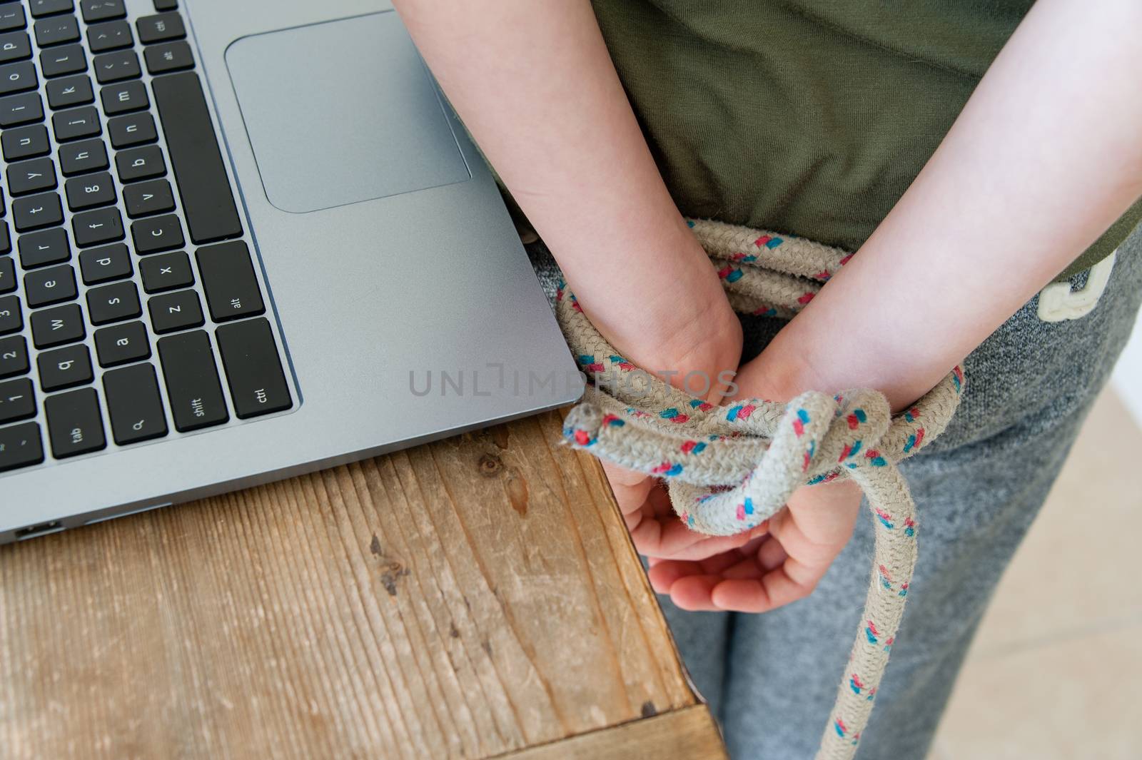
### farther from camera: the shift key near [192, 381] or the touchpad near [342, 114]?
touchpad

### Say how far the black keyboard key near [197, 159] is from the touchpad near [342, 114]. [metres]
0.070

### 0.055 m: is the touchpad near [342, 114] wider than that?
yep

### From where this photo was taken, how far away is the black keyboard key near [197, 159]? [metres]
0.583

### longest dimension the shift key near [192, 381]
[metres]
0.038

